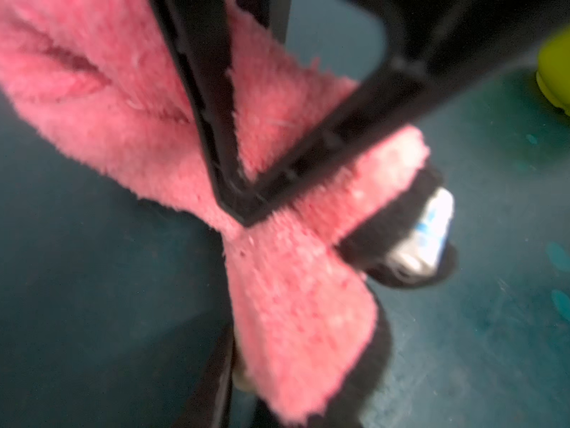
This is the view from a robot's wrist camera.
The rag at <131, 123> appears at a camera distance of 7 centimetres.
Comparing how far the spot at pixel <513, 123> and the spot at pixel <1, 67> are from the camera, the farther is the spot at pixel <513, 123>.
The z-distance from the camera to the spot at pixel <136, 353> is 8 centimetres.
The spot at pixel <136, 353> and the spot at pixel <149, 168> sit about 6 centimetres from each other.
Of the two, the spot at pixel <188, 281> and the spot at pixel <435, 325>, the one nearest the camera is the spot at pixel <188, 281>.
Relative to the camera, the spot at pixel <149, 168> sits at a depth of 7 centimetres.
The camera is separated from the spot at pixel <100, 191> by 10 centimetres.
